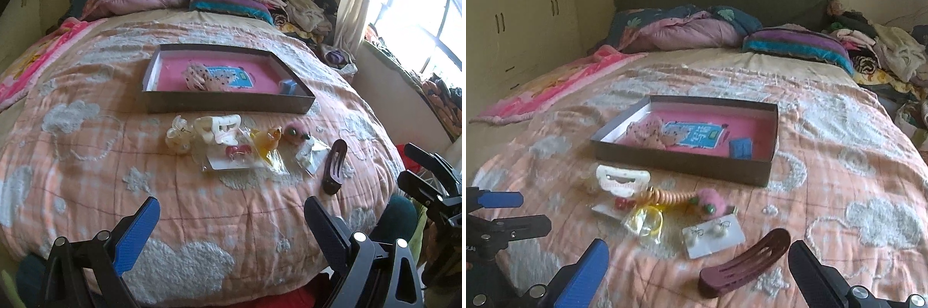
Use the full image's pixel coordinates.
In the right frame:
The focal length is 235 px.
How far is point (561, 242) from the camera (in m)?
0.27
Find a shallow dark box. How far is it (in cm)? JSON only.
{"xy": [685, 161], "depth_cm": 33.1}
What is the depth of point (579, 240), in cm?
26.6
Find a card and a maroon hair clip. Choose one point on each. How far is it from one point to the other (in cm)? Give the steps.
Card: at (714, 238), depth ~ 25.3 cm
Maroon hair clip: at (744, 263), depth ~ 22.9 cm
Gap in the image plane ~ 3.7 cm
Depth gap = 25.3 - 22.9 = 2.4 cm
Straight-line distance = sqrt(gap in the image plane**2 + depth gap**2) = sqrt(3.7**2 + 2.4**2) = 4.4 cm
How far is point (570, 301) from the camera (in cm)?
7.1
